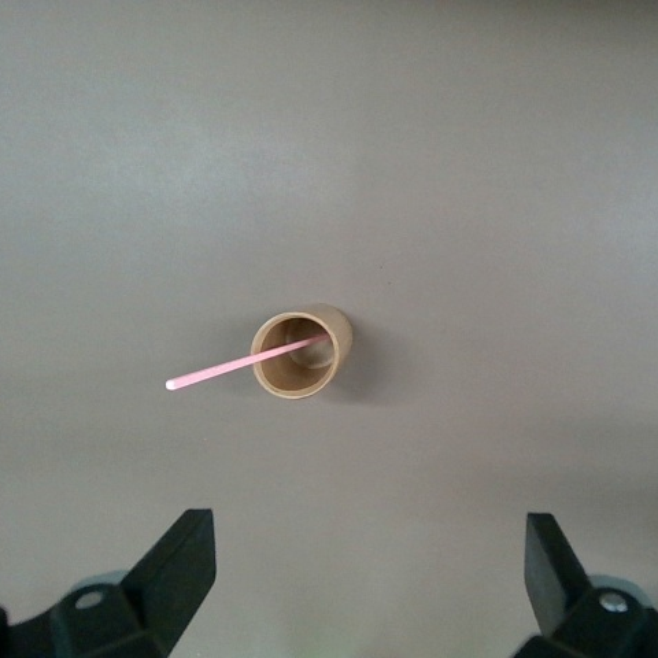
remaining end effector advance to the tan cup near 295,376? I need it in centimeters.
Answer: 39.6 centimeters.
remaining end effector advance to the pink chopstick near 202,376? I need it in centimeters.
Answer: 25.3 centimeters.
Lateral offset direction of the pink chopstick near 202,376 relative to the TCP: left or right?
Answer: Left.
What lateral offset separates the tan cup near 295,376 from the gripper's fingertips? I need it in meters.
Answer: Left 0.107 meters.
